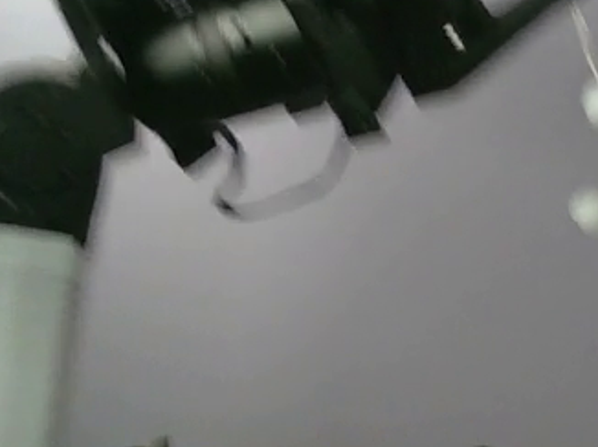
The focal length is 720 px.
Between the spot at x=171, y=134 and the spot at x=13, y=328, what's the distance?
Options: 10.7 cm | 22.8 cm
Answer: 10.7 cm
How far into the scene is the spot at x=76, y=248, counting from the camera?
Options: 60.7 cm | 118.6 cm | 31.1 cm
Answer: 31.1 cm
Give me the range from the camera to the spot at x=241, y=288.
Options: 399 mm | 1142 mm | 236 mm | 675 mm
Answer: 675 mm
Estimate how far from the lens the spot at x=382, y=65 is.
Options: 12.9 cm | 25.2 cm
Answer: 25.2 cm
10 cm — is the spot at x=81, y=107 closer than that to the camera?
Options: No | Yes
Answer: No
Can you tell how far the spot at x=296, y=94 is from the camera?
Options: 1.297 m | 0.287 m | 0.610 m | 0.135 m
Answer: 0.287 m
